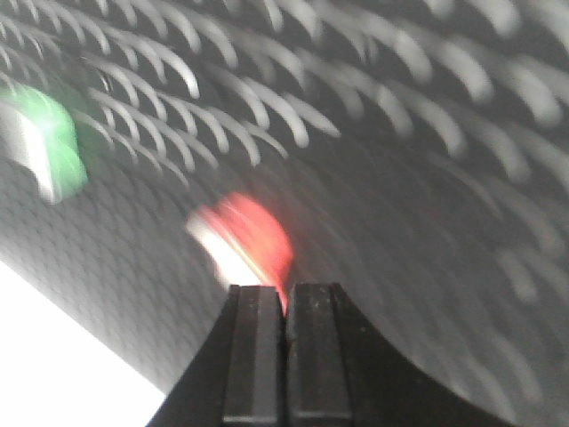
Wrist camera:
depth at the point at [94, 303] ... 30.1cm
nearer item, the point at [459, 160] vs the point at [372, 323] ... The point at [459, 160]
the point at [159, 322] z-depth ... 26.5cm
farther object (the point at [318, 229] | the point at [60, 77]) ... The point at [60, 77]
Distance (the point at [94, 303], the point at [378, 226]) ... 22.4cm
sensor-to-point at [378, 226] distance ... 15.8cm
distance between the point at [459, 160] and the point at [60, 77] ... 19.7cm
